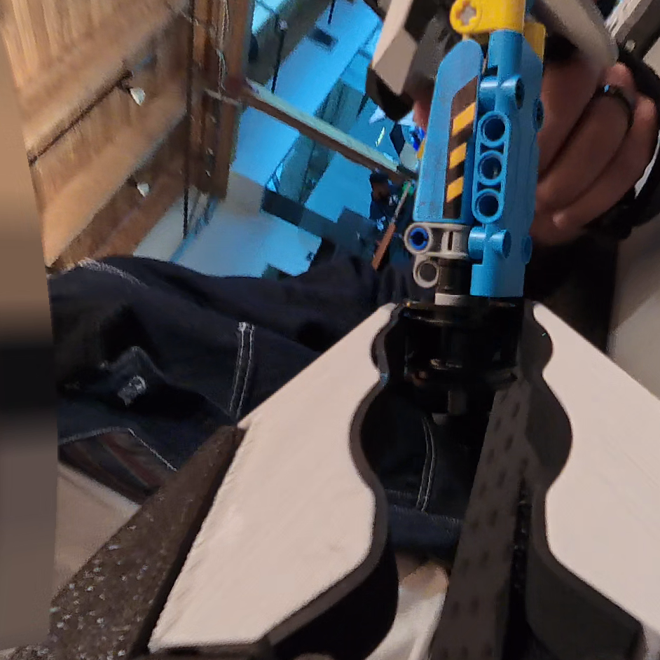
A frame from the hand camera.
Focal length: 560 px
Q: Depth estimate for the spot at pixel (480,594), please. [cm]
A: 24.1 centimeters
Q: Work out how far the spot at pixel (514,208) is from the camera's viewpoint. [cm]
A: 12.5 centimeters
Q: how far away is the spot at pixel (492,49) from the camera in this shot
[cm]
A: 12.6 centimeters
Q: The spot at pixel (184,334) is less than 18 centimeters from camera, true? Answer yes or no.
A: no
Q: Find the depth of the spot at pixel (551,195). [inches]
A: 9.6 inches
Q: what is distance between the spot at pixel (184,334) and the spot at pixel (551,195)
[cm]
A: 28.6 centimeters
